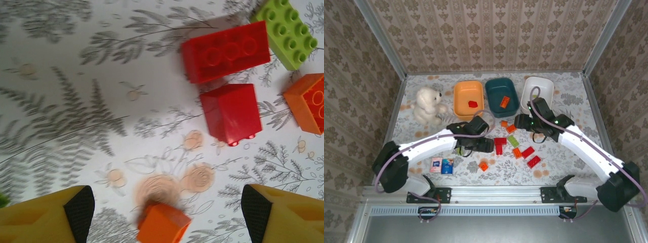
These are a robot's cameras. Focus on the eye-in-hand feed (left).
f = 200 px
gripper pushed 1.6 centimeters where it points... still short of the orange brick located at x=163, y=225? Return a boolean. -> True
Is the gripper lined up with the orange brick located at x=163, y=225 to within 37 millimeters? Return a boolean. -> False
